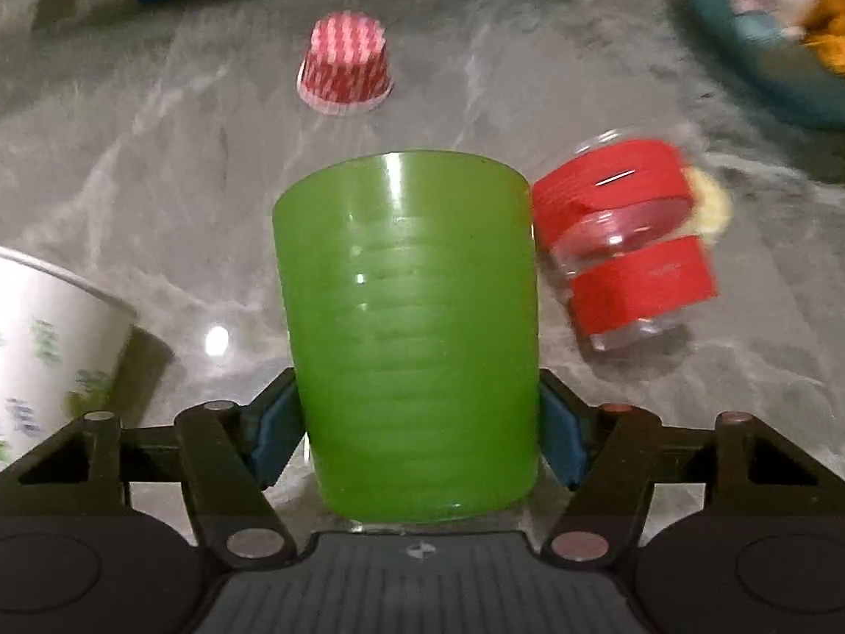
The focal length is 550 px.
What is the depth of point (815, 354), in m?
0.229
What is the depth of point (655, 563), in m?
0.053
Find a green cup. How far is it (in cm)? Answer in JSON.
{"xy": [406, 256], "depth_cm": 11.3}
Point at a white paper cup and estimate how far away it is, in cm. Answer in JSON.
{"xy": [38, 343], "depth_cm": 13.3}
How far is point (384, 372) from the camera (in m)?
0.113
